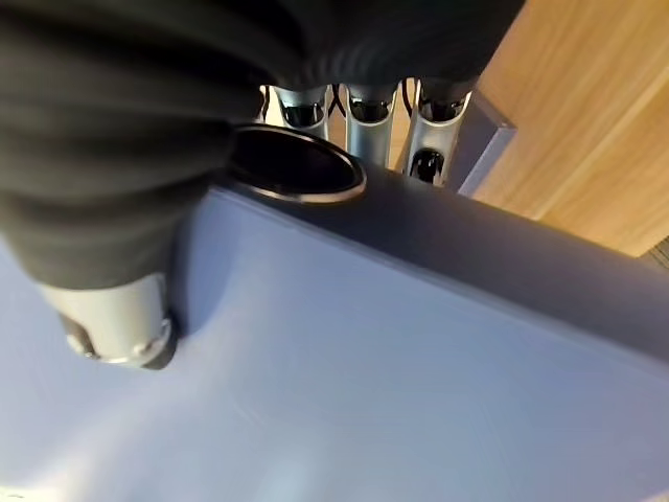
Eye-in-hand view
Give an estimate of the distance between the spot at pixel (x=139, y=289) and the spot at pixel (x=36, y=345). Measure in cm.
6.7 cm.

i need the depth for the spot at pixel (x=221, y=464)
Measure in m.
0.114 m.

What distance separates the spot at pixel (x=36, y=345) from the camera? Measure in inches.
4.0 in.

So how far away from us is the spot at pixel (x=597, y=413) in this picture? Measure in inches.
3.2 in.

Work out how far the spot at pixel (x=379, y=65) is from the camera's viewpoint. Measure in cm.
6.8 cm.

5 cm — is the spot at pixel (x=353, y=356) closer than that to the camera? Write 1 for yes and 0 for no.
0

